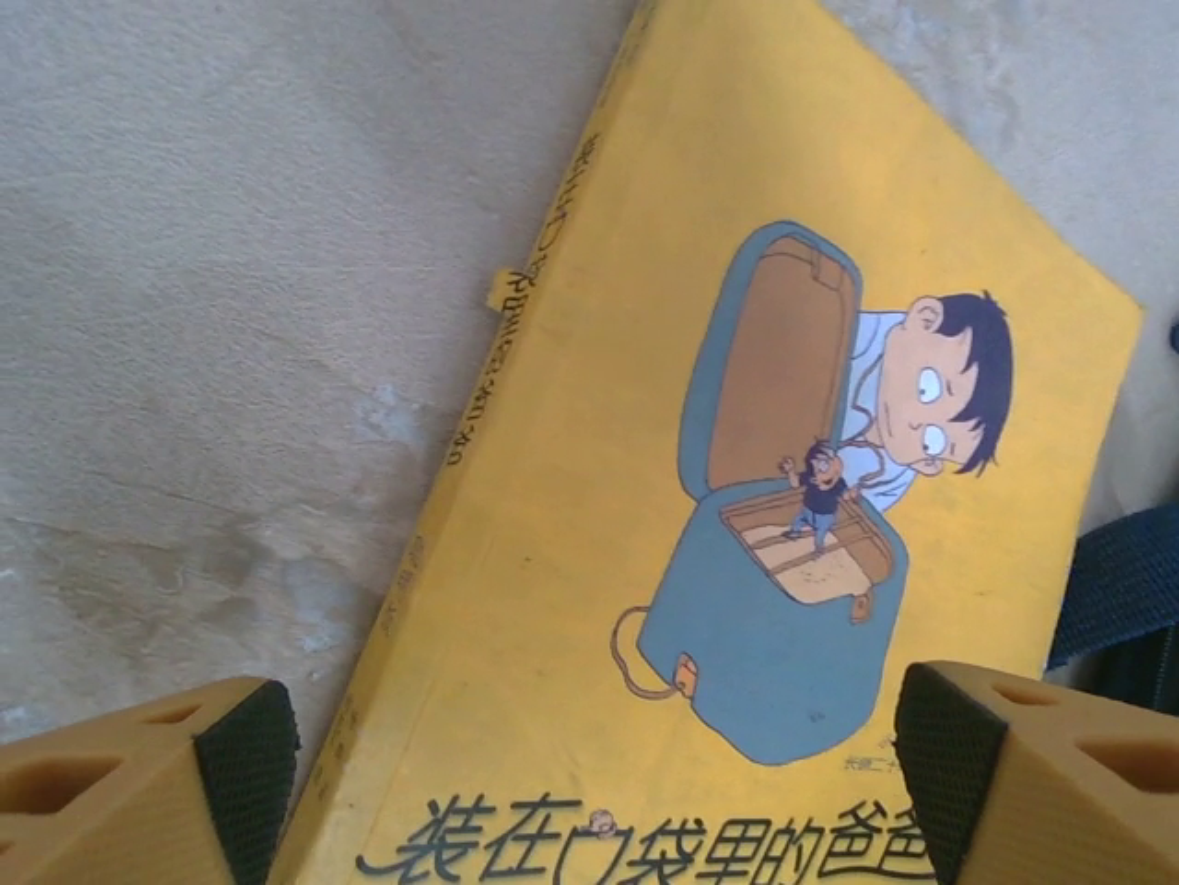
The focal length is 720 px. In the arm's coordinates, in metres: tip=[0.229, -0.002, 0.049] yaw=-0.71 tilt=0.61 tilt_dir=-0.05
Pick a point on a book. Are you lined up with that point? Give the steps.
Book: pixel (737, 461)
Spot straight below the gripper: (524, 648)
Gap right in the image ≈ 0.042 m
Gap up in the image ≈ 0.027 m
Image right, in the arm's axes = (cos(yaw), sin(yaw)) = (cos(-0.71), sin(-0.71)) = (0.758, -0.652)
Image up, in the arm's axes = (-sin(yaw), cos(yaw)) = (0.652, 0.758)
Move = gap right · image right + gap up · image up = 0.042 · (0.758, -0.652) + 0.027 · (0.652, 0.758) = (0.049, -0.007) m
Goal = tip + move = (0.229, -0.002) + (0.049, -0.007) = (0.278, -0.009) m
Distance to move = √(0.049² + (-0.007)²) = 0.049 m
Lined up (within 0.02 m)? 0.049 ≥ 0.02, so no
